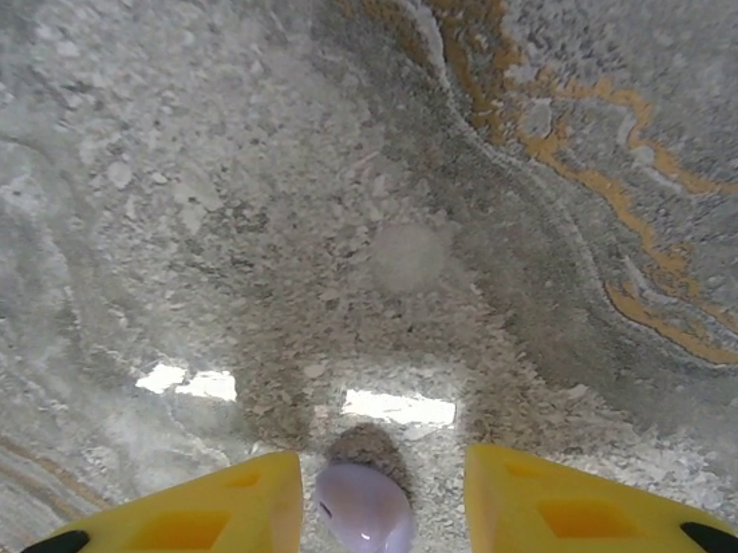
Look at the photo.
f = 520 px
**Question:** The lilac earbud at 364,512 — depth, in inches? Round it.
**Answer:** Maybe 4 inches.

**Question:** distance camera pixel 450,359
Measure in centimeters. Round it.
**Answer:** Maybe 9 centimeters.

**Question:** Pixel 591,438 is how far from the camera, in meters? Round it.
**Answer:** Pixel 591,438 sits about 0.10 meters away.

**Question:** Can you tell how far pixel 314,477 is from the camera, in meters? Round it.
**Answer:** Maybe 0.10 meters.

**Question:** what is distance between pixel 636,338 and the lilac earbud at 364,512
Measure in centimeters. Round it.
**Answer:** Straight line: 6 centimeters.

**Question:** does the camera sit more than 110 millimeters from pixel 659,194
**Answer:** Nope

